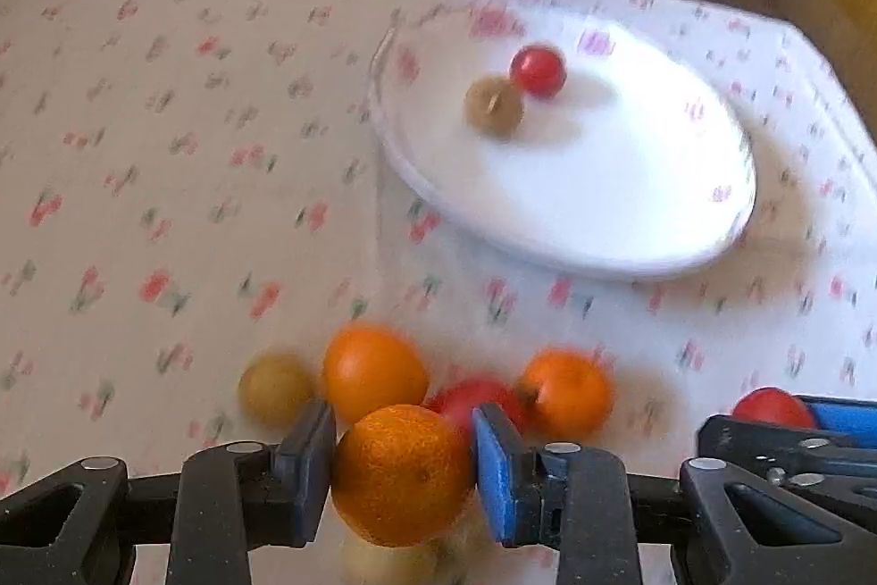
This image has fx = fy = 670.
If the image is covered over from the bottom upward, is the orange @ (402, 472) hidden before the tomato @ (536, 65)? yes
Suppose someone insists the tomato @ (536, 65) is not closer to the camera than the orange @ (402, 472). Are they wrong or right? right
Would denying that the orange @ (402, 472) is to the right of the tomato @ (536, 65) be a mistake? no
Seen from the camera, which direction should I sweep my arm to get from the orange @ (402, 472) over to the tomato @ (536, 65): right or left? right
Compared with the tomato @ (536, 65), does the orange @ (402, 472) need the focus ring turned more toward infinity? no
